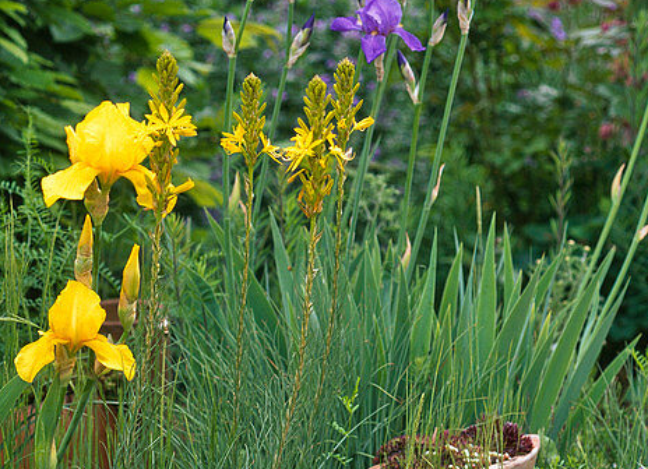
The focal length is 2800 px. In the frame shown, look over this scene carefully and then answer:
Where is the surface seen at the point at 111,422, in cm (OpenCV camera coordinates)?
(-46, 40, 598)

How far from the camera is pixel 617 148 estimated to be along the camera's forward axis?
951cm

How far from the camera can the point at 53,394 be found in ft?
15.6

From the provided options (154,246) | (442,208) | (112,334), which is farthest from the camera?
(442,208)

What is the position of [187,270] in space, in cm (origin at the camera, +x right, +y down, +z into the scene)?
(-32, 8, 659)

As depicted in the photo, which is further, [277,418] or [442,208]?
[442,208]

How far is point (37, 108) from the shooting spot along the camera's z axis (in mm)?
7773

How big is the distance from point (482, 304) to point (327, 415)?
0.57 meters

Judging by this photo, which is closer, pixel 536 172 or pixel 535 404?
pixel 535 404

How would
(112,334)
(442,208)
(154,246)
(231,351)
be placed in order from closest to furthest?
(154,246) → (231,351) → (112,334) → (442,208)

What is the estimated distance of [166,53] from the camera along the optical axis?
449 cm

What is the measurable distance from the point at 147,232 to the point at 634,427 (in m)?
1.20

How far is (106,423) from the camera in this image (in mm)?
5624

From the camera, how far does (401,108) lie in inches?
448

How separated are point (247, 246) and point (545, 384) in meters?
1.66

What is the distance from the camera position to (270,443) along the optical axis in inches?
208

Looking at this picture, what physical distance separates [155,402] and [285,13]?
7.16m

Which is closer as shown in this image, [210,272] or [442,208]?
[210,272]

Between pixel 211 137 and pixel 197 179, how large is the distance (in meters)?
0.79

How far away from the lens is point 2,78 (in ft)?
25.4

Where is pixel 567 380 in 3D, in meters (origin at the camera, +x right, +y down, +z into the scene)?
(0.56, 0.33, 6.40)

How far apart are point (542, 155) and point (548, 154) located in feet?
0.12

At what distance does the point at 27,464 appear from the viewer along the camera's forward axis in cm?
562
